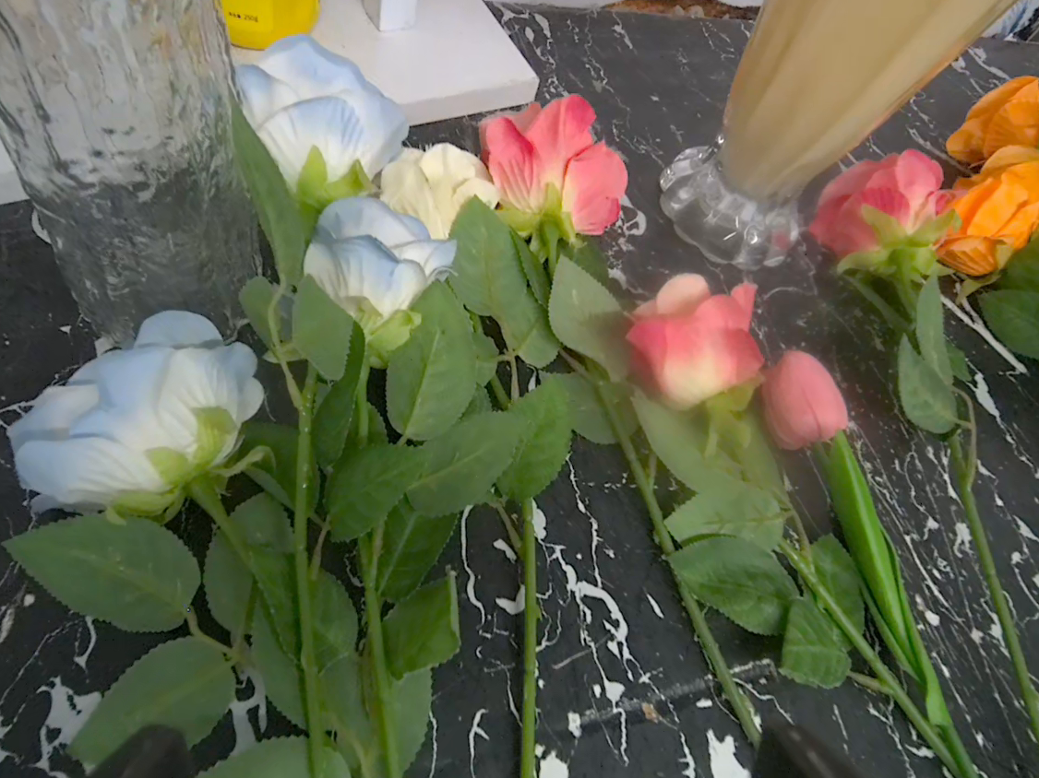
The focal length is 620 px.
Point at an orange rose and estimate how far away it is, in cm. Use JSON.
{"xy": [1017, 196], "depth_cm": 39.3}
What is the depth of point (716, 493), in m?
0.282
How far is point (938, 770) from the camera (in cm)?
26.2
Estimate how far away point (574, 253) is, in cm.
34.0
